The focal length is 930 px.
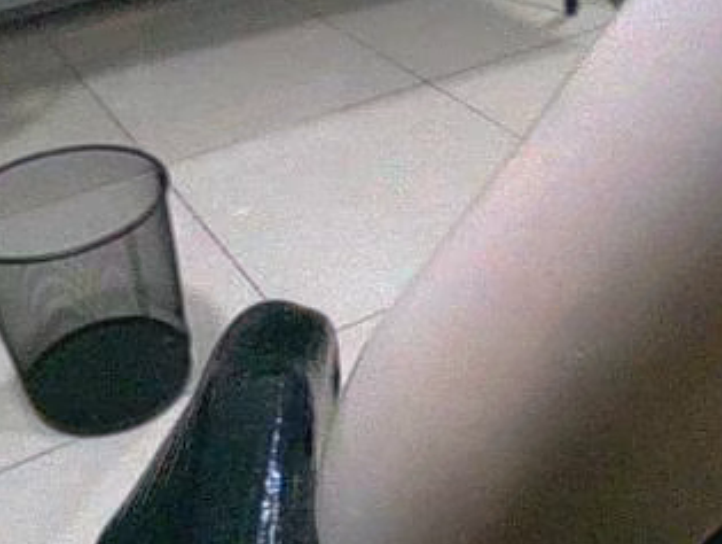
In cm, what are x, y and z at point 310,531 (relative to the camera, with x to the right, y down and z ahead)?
(-0.3, 1.6, 5.7)

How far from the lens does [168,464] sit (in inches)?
2.40

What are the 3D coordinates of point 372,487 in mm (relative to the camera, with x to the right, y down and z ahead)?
(1, 14, 61)

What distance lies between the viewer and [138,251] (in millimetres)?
892

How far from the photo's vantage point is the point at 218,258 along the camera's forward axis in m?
1.22

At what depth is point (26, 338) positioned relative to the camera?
91.3 cm

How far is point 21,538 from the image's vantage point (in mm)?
872

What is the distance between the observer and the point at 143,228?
0.88 meters

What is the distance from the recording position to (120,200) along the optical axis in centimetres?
101.6

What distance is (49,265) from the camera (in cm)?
85.4

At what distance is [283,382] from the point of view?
65 mm

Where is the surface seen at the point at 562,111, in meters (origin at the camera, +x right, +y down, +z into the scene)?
(0.014, -0.012, 0.067)
